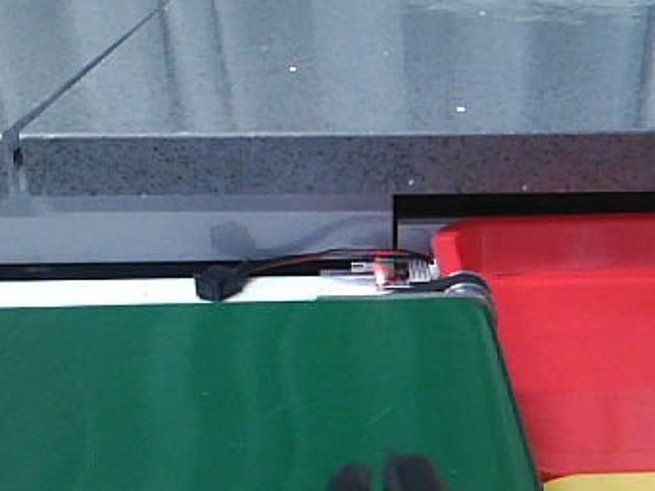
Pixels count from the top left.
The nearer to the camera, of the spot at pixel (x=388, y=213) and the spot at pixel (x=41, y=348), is the spot at pixel (x=41, y=348).
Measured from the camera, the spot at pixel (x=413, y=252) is 0.59 m away.
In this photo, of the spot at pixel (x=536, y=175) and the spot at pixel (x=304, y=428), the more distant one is the spot at pixel (x=536, y=175).
